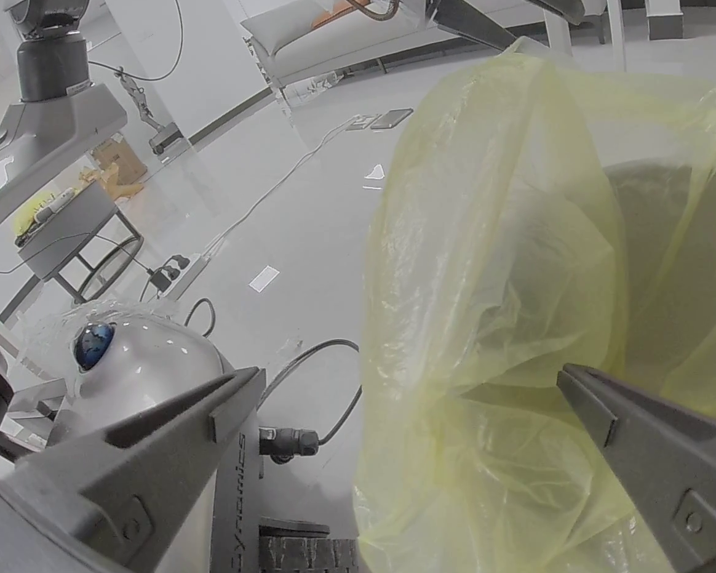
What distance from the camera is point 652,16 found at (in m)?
0.55

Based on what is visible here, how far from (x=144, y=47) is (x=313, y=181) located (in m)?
3.30

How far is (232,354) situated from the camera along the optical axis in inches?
23.29

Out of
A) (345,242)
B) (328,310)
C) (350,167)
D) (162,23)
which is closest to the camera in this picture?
(328,310)

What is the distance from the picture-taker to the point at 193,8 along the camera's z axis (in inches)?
94.19

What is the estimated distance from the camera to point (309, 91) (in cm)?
234.6

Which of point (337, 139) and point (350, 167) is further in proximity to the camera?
point (337, 139)

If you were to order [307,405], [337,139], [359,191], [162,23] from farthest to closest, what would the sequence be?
[162,23] > [337,139] > [359,191] > [307,405]

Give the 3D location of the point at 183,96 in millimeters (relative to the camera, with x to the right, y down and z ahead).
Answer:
(-1972, -1916, 2865)

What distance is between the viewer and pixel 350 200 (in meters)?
0.77

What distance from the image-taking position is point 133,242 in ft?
4.72

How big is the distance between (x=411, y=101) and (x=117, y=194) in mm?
2911

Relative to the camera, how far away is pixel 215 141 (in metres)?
2.56

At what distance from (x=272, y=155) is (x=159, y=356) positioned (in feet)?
4.36

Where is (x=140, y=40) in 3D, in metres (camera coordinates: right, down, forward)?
(-2.386, -2.322, 2.359)

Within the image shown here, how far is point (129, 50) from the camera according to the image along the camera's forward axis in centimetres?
237.0

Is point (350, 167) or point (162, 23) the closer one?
point (350, 167)

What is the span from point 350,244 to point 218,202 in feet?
2.83

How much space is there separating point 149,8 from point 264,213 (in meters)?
3.38

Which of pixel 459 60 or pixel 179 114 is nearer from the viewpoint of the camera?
pixel 459 60

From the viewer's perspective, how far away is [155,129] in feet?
14.31

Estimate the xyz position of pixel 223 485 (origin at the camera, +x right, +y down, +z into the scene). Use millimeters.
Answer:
(-84, 124, 183)

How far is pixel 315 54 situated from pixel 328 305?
1.96m
